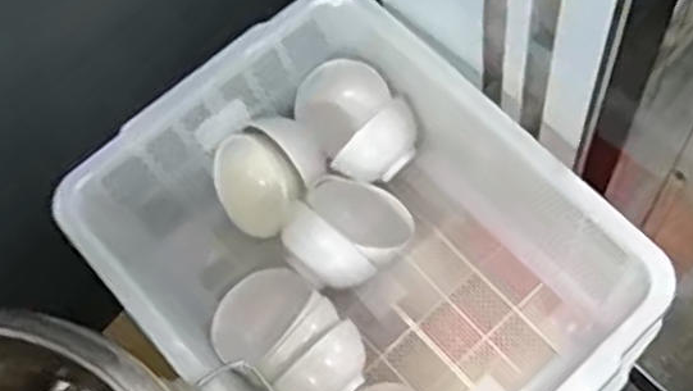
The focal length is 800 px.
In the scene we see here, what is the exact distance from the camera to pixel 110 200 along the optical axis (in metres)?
0.936

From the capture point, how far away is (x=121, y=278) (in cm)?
86.5

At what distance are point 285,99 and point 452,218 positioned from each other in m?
0.249

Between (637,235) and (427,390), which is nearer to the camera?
(637,235)

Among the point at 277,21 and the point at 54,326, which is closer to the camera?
the point at 54,326

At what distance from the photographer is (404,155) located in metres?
0.975

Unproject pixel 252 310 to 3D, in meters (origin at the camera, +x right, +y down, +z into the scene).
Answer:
(-0.101, 0.128, 0.899)

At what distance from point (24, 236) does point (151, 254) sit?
0.548ft

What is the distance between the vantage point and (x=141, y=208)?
969 millimetres

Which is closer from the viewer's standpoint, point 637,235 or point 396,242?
point 637,235

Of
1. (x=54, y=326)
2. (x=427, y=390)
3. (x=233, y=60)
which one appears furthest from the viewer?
(x=233, y=60)

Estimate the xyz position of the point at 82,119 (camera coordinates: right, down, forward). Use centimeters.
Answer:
(-31.3, -8.8, 103.9)

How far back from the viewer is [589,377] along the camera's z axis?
2.415 ft

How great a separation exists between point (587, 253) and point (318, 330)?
32.1 centimetres

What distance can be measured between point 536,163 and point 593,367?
8.75 inches

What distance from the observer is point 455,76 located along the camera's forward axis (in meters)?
0.883

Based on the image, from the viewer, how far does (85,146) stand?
3.452ft

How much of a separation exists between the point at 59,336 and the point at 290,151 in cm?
35.6

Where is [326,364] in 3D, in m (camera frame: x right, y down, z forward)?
(-0.021, 0.181, 0.855)

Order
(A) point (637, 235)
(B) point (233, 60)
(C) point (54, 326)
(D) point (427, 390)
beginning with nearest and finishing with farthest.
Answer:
(C) point (54, 326) → (A) point (637, 235) → (D) point (427, 390) → (B) point (233, 60)

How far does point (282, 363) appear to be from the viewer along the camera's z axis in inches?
33.63

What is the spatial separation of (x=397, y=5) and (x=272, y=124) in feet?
0.655

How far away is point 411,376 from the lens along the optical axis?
90.7cm
